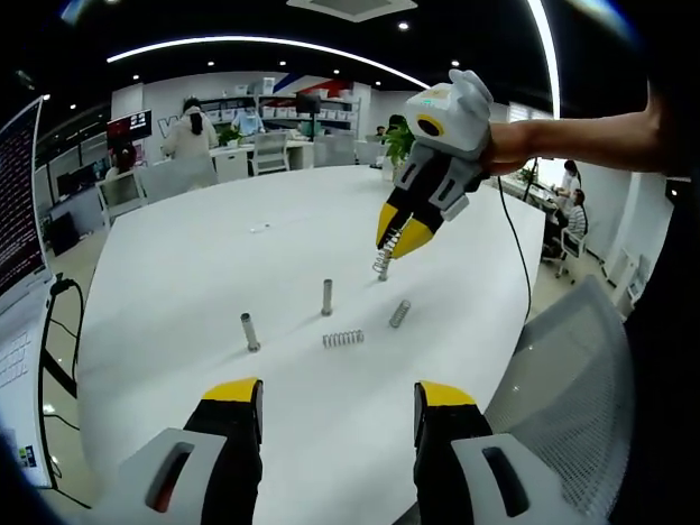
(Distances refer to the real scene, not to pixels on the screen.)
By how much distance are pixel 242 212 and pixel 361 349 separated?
1.836 ft

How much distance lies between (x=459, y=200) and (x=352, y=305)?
22.3 cm

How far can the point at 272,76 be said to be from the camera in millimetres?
4388

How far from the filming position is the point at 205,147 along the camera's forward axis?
192.9 centimetres

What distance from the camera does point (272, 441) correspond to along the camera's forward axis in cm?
17.4

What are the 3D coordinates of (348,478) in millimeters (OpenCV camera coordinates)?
(0, 198, 150)

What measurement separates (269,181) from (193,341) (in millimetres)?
888

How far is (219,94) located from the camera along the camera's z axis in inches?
151.29

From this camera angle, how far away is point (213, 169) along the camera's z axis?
3.718ft

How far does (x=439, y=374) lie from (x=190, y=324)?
0.35 m

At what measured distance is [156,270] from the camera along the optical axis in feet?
1.23

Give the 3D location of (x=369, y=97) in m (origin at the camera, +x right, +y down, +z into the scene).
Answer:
(0.648, -5.207, 6.118)

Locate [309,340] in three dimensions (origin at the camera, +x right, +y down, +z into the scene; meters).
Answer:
(-0.053, 0.101, 0.293)

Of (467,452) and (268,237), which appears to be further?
(268,237)

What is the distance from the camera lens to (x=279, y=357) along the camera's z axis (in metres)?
0.27

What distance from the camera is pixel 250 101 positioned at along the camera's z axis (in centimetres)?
430.9

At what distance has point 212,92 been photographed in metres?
3.71

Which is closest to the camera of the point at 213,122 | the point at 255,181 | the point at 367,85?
the point at 255,181

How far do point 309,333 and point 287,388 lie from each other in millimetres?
87

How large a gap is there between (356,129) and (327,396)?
7028 millimetres

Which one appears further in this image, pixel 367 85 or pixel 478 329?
pixel 367 85

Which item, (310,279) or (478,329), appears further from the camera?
(310,279)

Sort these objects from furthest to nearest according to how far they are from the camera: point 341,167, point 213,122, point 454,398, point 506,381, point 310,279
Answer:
1. point 213,122
2. point 341,167
3. point 310,279
4. point 506,381
5. point 454,398
